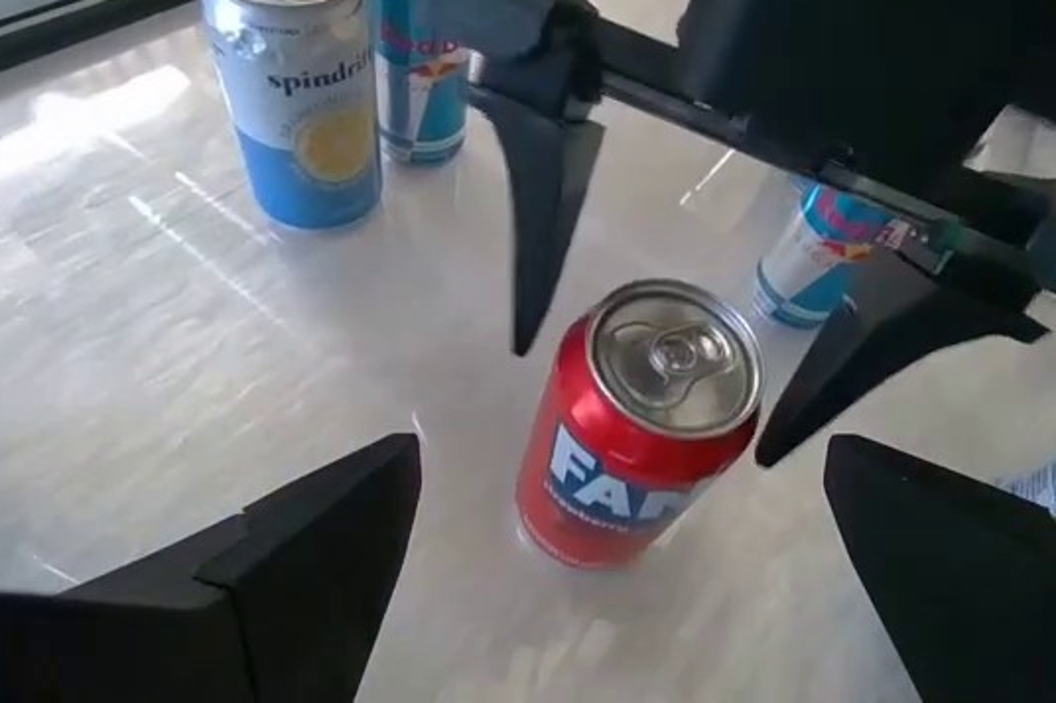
1. please estimate depth for the red can located at (639, 422)
(Unit: inches) Round it. Just the number.
7
